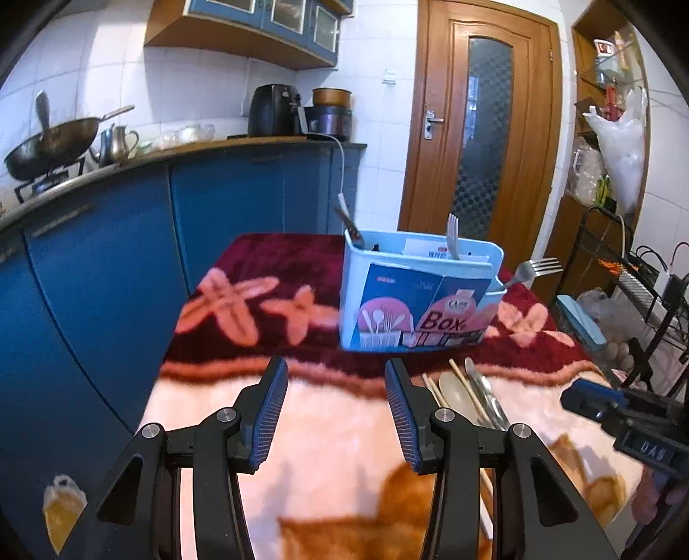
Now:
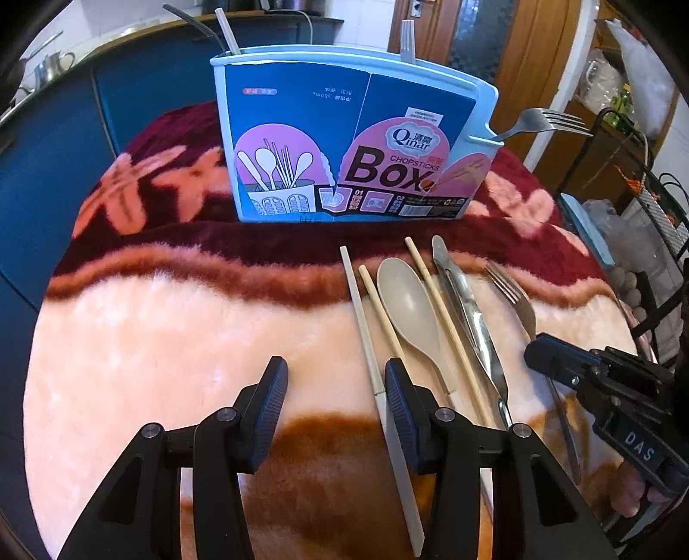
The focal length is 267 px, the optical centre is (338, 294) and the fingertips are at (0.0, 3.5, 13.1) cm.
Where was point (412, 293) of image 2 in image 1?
[458, 391]
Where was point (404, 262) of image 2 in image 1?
[452, 375]
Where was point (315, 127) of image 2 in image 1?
[410, 301]
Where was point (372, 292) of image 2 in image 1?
[436, 392]
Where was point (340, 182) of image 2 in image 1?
[416, 329]
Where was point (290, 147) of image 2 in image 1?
[394, 310]
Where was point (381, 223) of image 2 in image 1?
[434, 351]
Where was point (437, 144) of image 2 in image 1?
[470, 305]
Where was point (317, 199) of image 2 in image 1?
[400, 338]
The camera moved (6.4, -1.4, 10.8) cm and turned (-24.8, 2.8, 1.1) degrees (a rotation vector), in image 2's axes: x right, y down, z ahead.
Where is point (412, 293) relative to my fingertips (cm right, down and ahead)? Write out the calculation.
Match in image 1: (458, 391)
Lens distortion: too large to triangulate
Depth by eye ≈ 14.3 cm
Right of the camera = (x - centre x) * depth / focal length = (412 - 338) * 14.3 / 267 = 4.0 cm
Down from the camera = (y - centre y) * depth / focal length = (293 - 294) * 14.3 / 267 = -0.1 cm
From the fingertips = (right, down, depth) - fingertips = (4.0, -0.1, 14.3) - (0.0, 3.5, 13.1) = (4.0, -3.6, 1.2) cm
Between the fingers? no
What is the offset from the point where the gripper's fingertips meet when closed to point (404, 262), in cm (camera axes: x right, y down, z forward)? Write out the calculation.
Match in image 1: (452, 375)
Lens distortion: too large to triangulate
Depth by eye ≈ 15.0 cm
Right of the camera = (x - centre x) * depth / focal length = (404 - 338) * 15.0 / 267 = 3.7 cm
Down from the camera = (y - centre y) * depth / focal length = (262 - 294) * 15.0 / 267 = -1.8 cm
From the fingertips = (right, down, depth) - fingertips = (3.7, -1.8, 15.0) - (0.0, 3.5, 13.1) = (3.7, -5.3, 1.9) cm
Between the fingers? no
